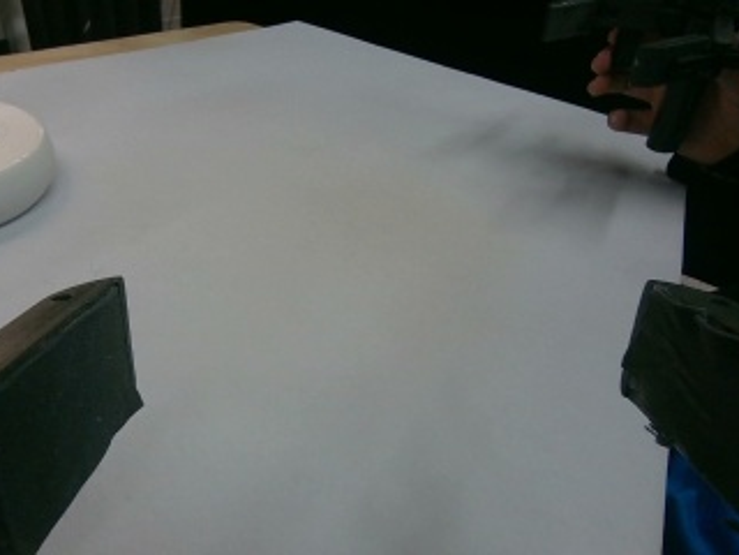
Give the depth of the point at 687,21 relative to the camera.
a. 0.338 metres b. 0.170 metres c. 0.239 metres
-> a.
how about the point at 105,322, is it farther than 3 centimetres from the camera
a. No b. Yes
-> b.
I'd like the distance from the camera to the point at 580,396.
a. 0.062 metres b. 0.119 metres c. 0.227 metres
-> c.
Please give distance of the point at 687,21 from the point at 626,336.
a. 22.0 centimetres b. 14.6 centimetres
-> a.
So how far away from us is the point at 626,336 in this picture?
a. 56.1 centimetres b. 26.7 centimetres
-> b.
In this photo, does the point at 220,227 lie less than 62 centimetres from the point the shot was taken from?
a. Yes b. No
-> a.
